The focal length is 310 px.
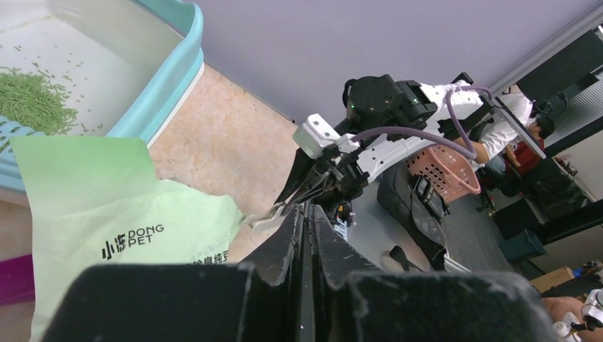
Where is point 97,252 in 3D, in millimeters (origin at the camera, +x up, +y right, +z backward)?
(-63, -162, -235)

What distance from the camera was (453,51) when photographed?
0.810 meters

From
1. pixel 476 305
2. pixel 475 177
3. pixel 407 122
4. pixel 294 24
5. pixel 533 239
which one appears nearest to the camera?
pixel 476 305

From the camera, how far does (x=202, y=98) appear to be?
733mm

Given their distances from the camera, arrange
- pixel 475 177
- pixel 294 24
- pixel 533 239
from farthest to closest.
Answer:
pixel 533 239
pixel 475 177
pixel 294 24

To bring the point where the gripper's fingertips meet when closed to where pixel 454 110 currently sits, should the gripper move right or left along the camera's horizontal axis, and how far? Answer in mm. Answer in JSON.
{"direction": "right", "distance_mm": 273}

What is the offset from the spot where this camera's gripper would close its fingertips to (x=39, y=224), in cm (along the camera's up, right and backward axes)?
(-1.5, -17.4, -4.9)

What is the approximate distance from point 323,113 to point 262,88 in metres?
0.205

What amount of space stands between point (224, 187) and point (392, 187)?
519mm

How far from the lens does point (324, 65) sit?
2.846ft

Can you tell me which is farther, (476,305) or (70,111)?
(70,111)

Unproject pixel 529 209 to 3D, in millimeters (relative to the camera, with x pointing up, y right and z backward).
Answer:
(-490, 2821, -3848)

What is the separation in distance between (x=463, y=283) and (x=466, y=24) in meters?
0.907

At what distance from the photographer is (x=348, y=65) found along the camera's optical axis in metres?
0.860

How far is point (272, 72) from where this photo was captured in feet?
2.926

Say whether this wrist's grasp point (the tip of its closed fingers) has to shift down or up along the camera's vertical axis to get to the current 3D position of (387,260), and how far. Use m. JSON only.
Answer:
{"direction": "down", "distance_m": 0.219}

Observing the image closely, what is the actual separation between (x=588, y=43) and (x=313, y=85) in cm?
77.8

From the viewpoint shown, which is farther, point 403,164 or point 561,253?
point 561,253

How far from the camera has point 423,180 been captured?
1.025 meters

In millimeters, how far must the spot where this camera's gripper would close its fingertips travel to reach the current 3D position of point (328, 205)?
612

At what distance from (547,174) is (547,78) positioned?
11.748 feet

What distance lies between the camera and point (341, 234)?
2.510ft

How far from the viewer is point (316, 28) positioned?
0.796 meters

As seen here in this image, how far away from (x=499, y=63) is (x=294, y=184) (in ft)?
2.362

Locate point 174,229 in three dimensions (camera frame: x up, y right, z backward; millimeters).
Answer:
(-58, -130, -301)

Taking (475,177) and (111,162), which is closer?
(111,162)

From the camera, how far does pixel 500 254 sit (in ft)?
11.736
